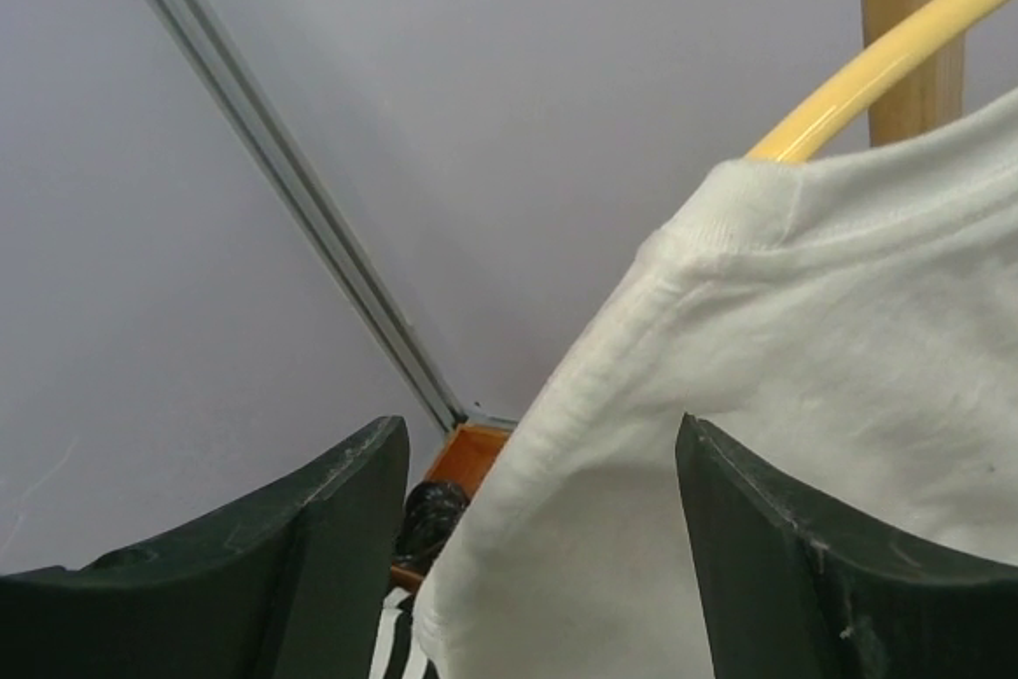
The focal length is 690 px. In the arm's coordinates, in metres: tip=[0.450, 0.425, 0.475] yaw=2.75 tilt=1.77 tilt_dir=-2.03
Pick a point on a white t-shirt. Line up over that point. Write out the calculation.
White t-shirt: pixel (892, 317)
Going straight down, the gripper lands at: (540, 433)
Error right in the picture ≈ 0.081 m
Error up in the picture ≈ 0.022 m
Picture right, in the arm's axes = (cos(yaw), sin(yaw)) = (cos(2.75), sin(2.75)) = (-0.924, 0.382)
Picture up, in the arm's axes = (-sin(yaw), cos(yaw)) = (-0.382, -0.924)
Move = error right × picture right + error up × picture up = 0.081 × (-0.924, 0.382) + 0.022 × (-0.382, -0.924) = (-0.083, 0.011) m
Goal = tip + move = (0.450, 0.425) + (-0.083, 0.011) = (0.367, 0.436) m
Length of the move = √((-0.083)² + 0.011²) = 0.084 m
Already lined up (within 0.02 m)? 0.084 ≥ 0.02, so no
